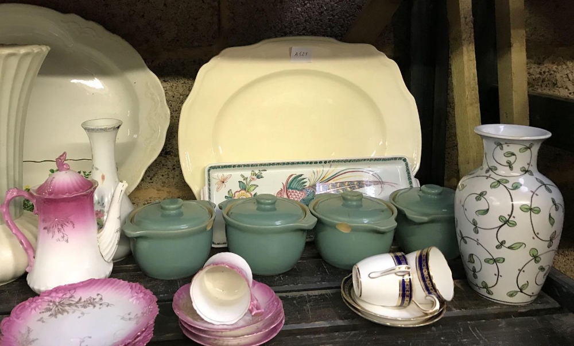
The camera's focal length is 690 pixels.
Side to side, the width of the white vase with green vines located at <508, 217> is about 144 mm.
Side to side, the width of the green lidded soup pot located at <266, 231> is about 132 mm.
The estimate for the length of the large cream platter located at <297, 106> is 387 mm.
